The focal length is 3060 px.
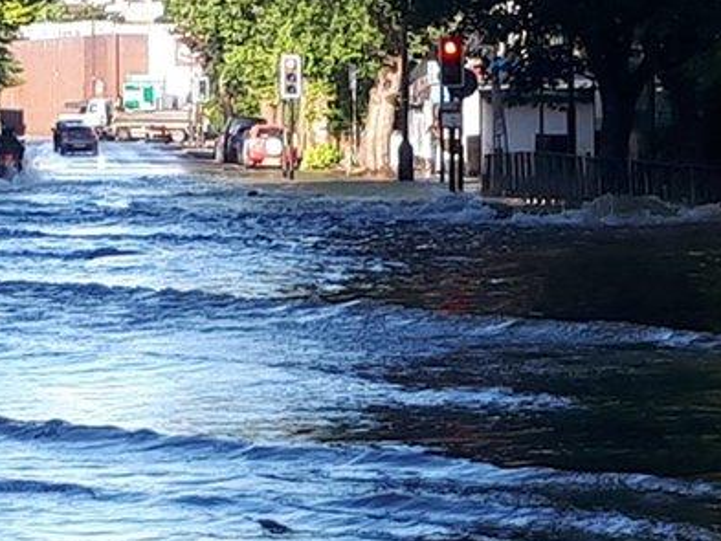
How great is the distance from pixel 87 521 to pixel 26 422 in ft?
13.9

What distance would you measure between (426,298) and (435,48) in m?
44.7

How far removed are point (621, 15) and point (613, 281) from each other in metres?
22.3

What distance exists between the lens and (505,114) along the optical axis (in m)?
78.4

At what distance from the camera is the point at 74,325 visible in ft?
85.3

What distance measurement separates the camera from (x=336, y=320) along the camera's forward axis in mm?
25808

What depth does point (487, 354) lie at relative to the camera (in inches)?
871

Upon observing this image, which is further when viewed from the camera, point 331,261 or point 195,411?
point 331,261

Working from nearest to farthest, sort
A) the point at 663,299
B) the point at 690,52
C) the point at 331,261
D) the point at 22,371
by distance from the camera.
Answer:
1. the point at 22,371
2. the point at 663,299
3. the point at 331,261
4. the point at 690,52

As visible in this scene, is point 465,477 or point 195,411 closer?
point 465,477

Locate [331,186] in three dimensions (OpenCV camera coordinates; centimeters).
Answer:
(-70, -201, 7304)

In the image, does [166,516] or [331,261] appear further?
[331,261]

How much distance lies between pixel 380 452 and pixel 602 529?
3.06 meters

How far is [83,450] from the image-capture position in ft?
53.2

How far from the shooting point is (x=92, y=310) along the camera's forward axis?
27.7 m

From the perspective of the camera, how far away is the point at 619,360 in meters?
21.5

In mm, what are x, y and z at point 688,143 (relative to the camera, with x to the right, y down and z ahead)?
(5744, -2213, 53641)

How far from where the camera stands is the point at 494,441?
53.2 feet

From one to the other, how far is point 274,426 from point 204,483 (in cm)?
253

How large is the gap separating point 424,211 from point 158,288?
22.8 m

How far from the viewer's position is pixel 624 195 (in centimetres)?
5142

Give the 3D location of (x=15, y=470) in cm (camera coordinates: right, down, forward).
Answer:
(-172, 100, 1526)

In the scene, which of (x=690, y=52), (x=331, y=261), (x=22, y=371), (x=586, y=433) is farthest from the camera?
(x=690, y=52)
